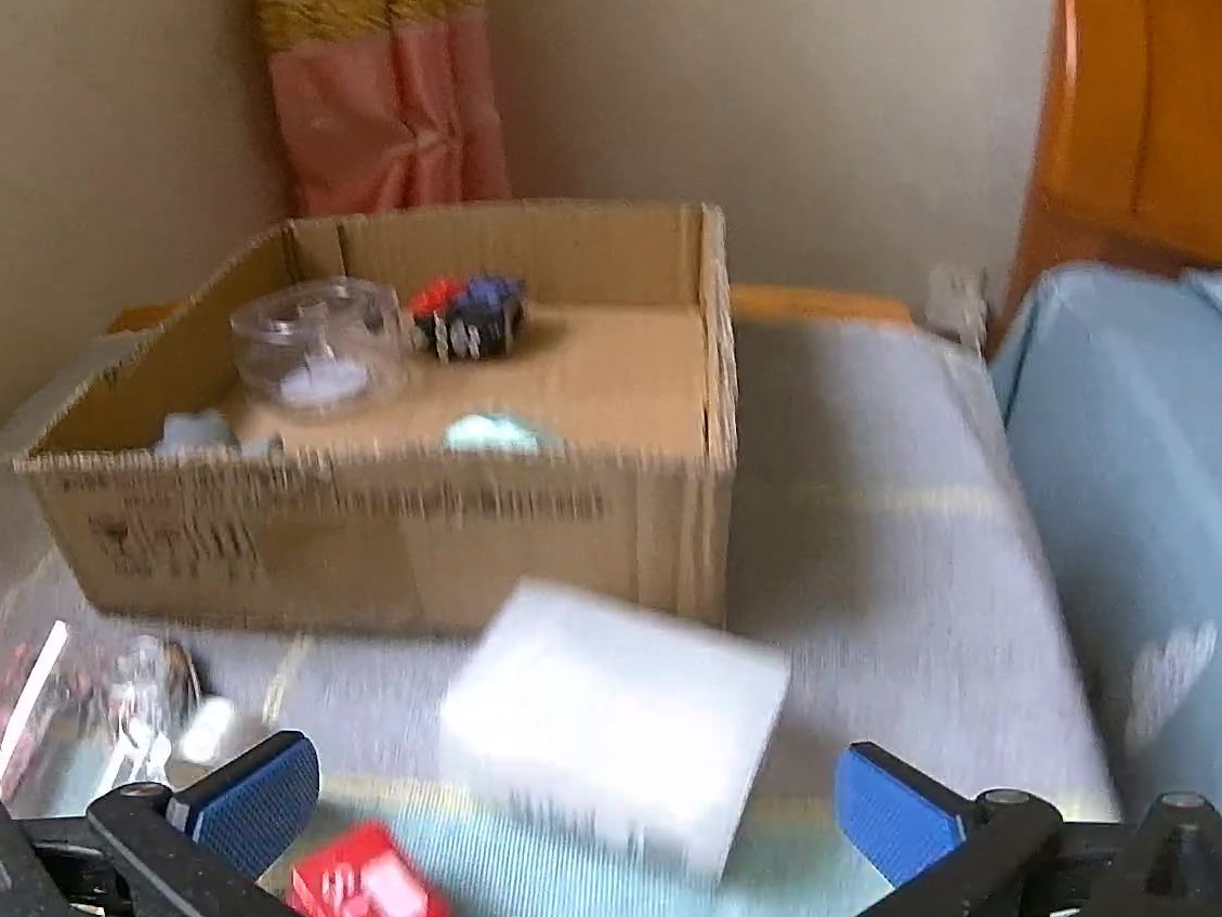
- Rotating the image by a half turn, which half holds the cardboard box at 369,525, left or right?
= right
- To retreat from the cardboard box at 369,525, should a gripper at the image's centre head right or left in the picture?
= right
